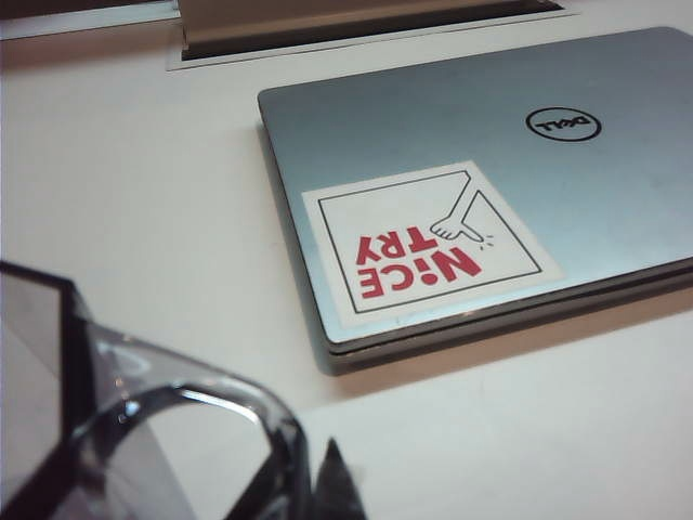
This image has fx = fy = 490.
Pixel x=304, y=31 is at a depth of 48.6cm.
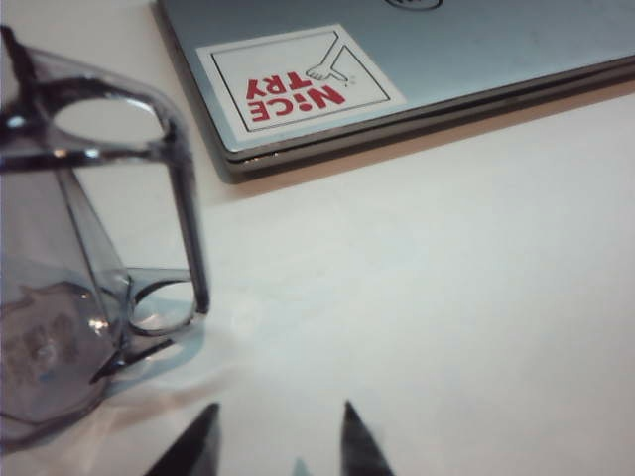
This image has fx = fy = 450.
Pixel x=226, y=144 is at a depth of 20.7cm.
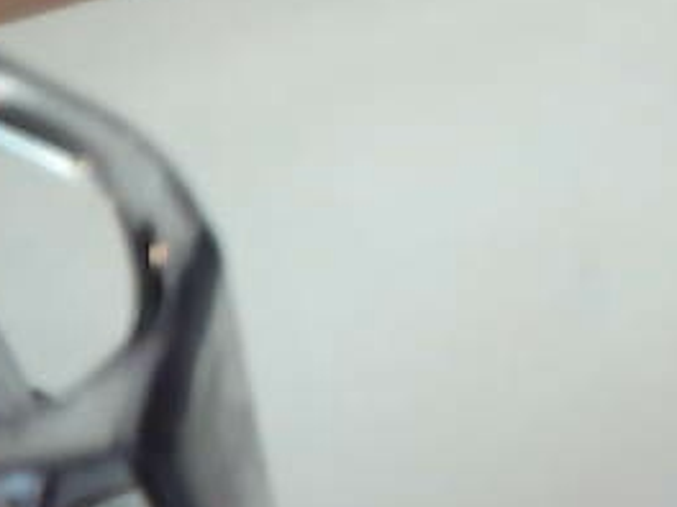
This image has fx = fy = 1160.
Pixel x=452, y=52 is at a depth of 19.2cm.
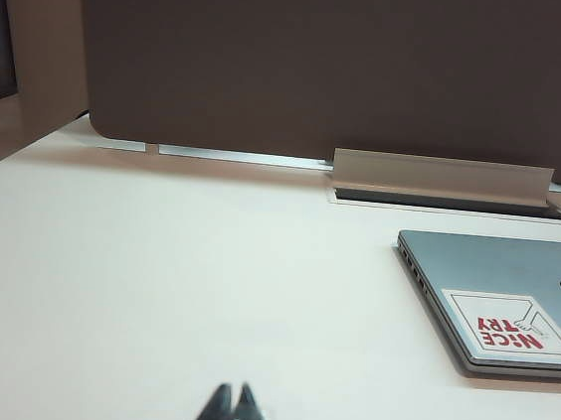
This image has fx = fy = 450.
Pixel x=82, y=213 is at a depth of 55.3cm.
